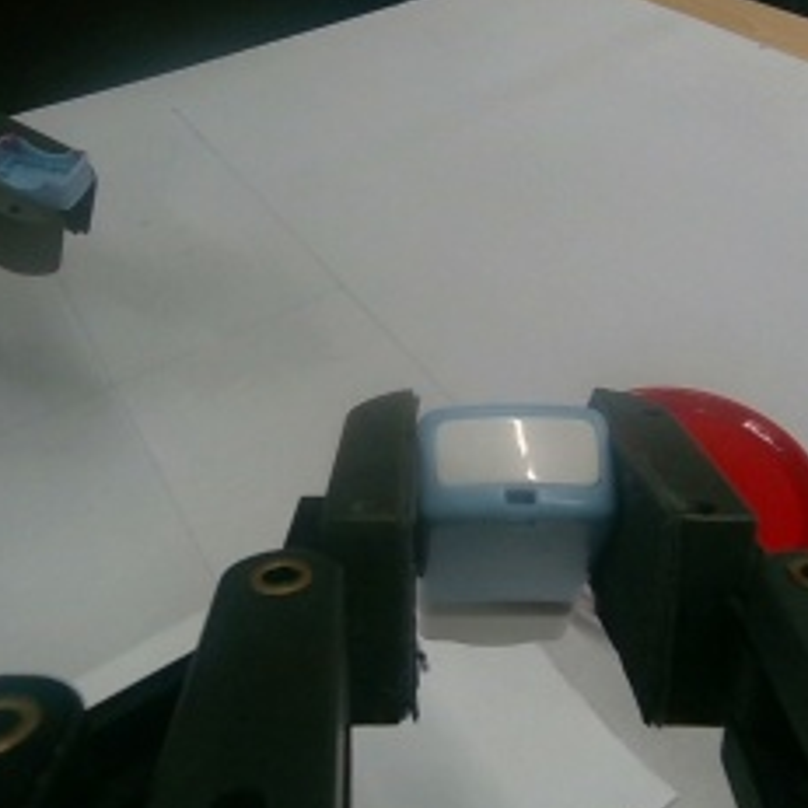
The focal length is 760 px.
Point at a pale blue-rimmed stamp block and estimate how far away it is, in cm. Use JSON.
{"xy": [515, 456], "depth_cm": 8.7}
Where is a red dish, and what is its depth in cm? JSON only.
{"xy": [753, 449], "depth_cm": 21.2}
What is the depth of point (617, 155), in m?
0.352
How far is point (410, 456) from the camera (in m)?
0.087
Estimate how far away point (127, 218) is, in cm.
34.0
